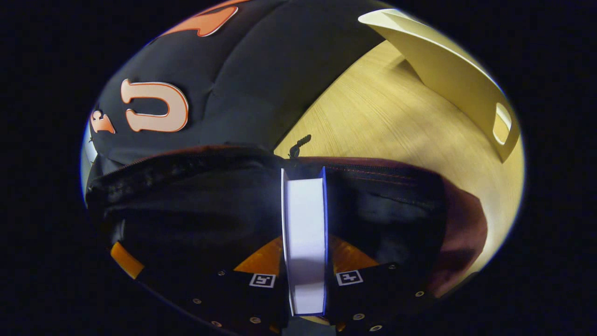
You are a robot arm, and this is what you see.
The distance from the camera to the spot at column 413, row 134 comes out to 18.8cm.
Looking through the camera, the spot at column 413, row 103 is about 18.3cm away.
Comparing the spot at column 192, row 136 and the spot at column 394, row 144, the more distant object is the spot at column 192, row 136.
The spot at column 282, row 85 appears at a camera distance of 34.6cm.
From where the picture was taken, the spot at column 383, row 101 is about 24.2cm away.
